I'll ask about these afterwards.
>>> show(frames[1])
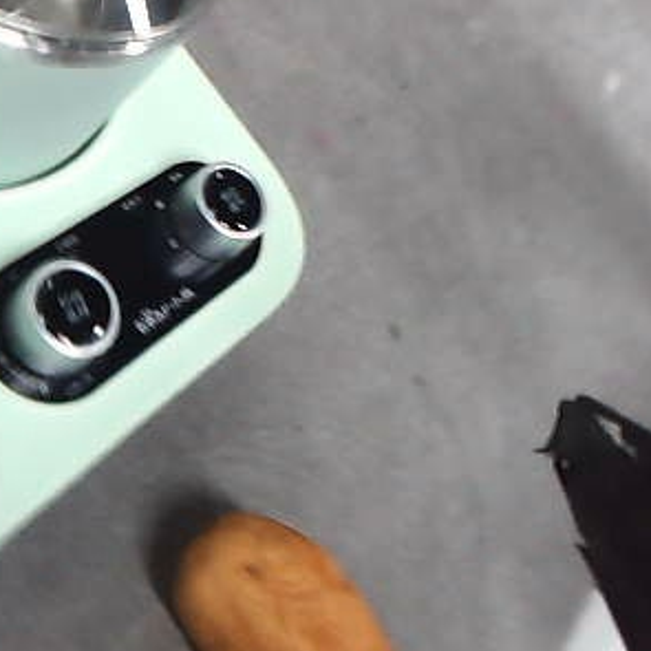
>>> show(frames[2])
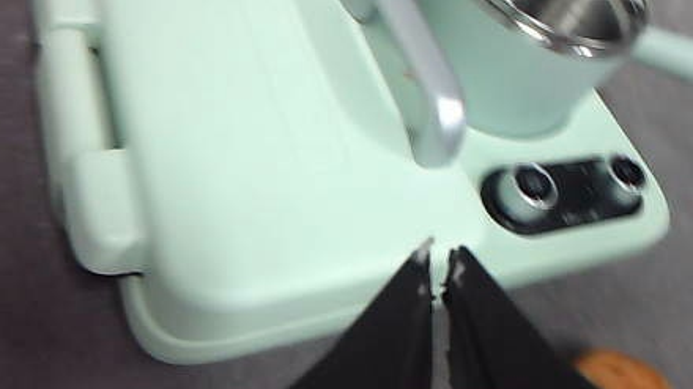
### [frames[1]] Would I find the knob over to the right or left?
left

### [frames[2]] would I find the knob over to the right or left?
right

